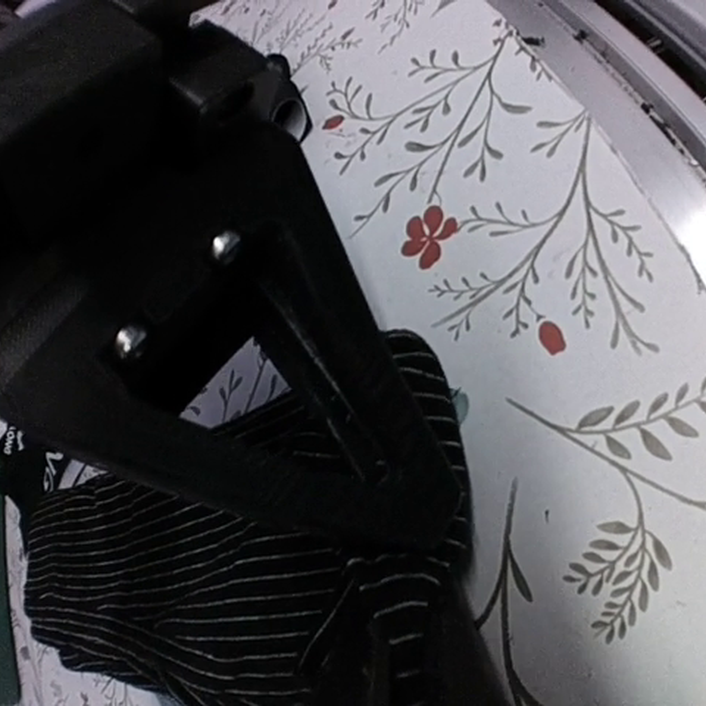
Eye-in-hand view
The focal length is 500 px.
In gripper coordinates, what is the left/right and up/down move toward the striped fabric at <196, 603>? Left 2.7 in; down 1.9 in
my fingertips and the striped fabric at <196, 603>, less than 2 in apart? No
